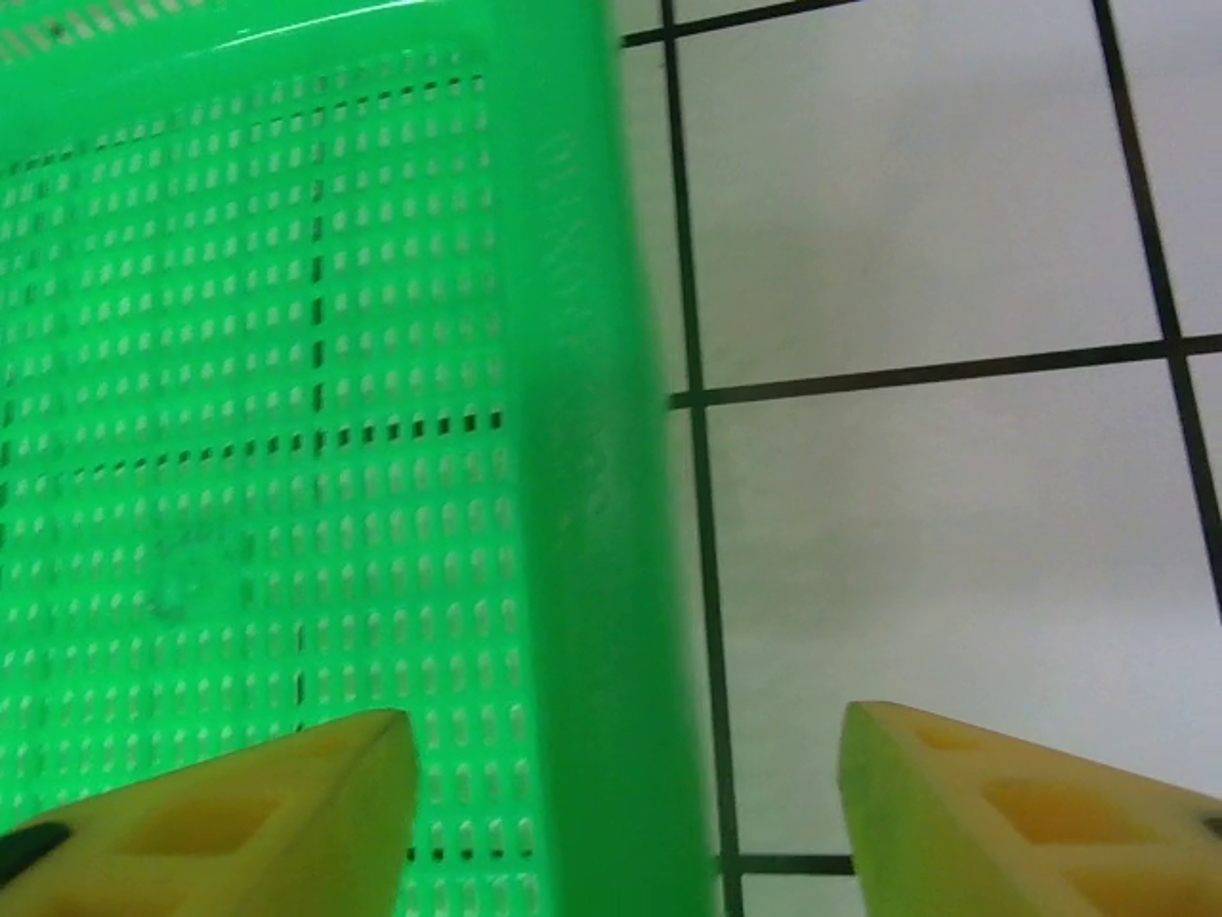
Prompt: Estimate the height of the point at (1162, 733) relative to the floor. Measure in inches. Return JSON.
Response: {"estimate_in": 0.0}

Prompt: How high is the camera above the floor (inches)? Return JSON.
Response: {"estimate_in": 6.6}

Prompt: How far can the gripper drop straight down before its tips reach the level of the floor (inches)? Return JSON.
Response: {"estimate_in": 2.9}

